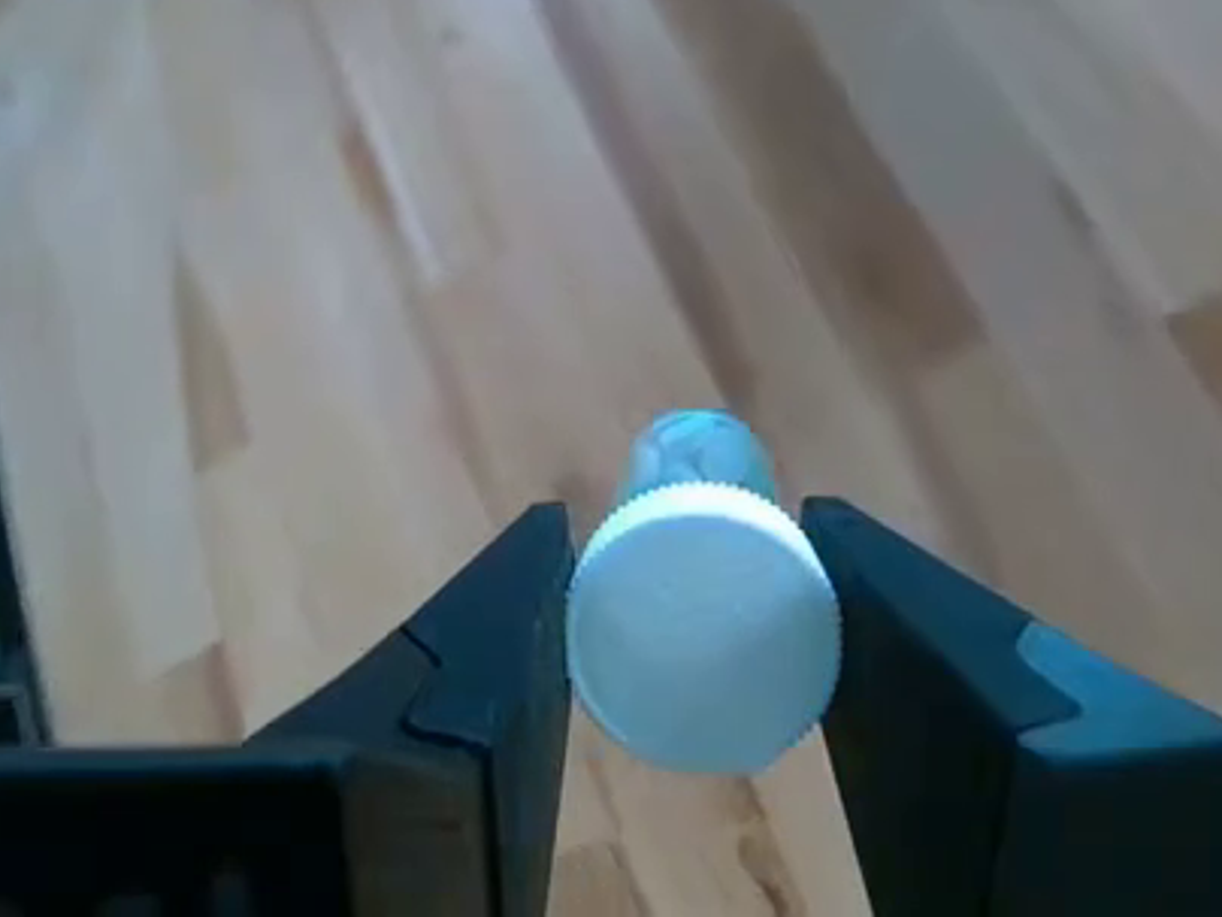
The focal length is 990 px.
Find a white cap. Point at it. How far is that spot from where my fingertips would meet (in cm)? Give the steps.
Where the fingertips would meet: at (695, 539), depth ≈ 10.9 cm
White cap: at (706, 627), depth ≈ 9.0 cm
Forward = object depth − fingertip depth = 9.0 − 10.9 = -1.9 cm
Right of the fingertips ≈ -0.1 cm
Down from the fingertips ≈ 0.5 cm
Distance = √(forward² + right² + down²) = √((-1.9)² + (-0.1)² + 0.5²) = 2.0 cm
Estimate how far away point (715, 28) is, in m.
0.38
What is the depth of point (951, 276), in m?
0.33
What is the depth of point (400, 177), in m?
0.41
